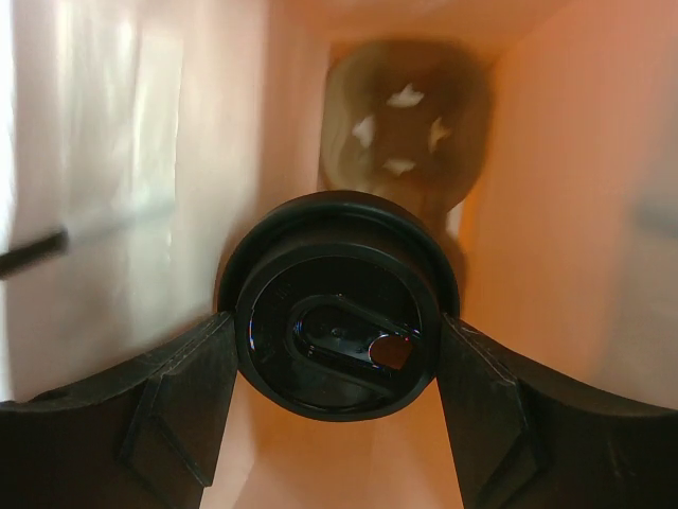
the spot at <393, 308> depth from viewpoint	137 millimeters
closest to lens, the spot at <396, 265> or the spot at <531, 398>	The spot at <531, 398>
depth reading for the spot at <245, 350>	141 millimeters
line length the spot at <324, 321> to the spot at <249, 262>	32 millimeters
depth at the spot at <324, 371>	143 millimeters
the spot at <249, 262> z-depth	141 millimeters
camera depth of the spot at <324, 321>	141 millimeters
